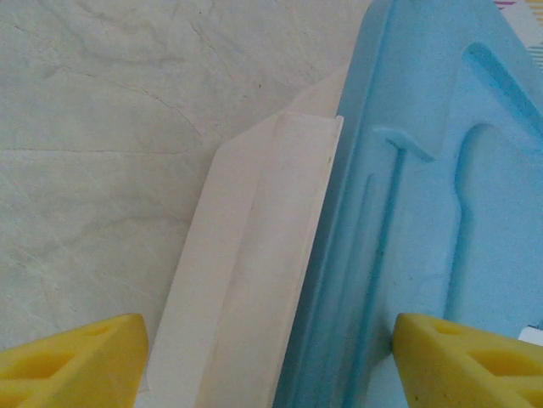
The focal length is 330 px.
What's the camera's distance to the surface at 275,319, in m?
0.078
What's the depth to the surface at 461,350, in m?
0.067
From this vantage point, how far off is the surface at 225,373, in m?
0.078
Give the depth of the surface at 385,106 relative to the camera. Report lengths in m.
0.089
